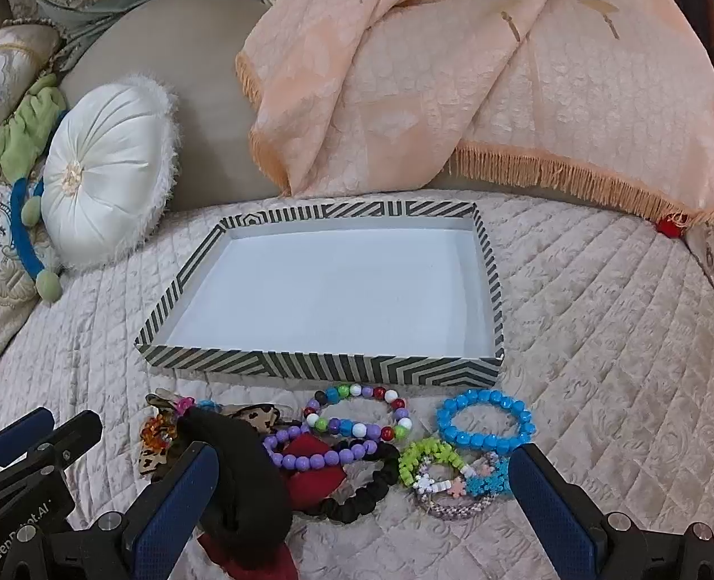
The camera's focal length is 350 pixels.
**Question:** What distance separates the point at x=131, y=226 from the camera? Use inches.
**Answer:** Close to 19.3in.

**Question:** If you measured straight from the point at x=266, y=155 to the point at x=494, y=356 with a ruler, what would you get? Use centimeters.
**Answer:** About 43.9cm apart.

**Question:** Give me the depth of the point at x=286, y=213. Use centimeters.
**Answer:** Somewhere near 43.2cm.

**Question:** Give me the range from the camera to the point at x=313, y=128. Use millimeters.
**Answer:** Roughly 468mm.

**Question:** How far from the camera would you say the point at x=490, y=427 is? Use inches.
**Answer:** It's roughly 8.5in from the lens.

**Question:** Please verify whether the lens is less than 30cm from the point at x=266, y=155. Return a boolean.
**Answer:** false

